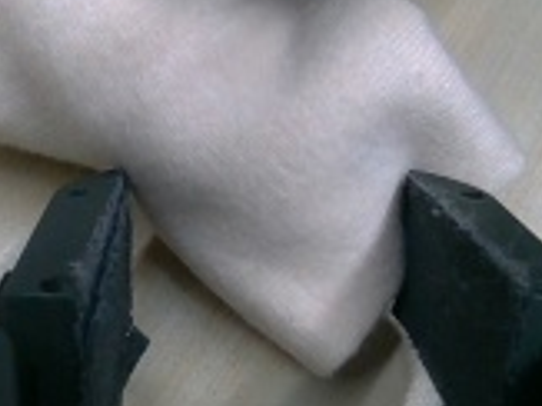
| point (413,264) camera range | 93mm. |
| camera-to-cloth @ (164,38) distance | 97mm. |
| estimated depth of point (493,261) | 73mm. |
| measured depth of point (483,134) | 99mm. |
| the cloth @ (164,38) → point (483,134) length | 45mm. |
| farther from lens, point (360,397) or point (503,217) | Point (360,397). |
| depth reading for point (21,211) | 114mm. |
| estimated depth of point (181,24) | 99mm. |
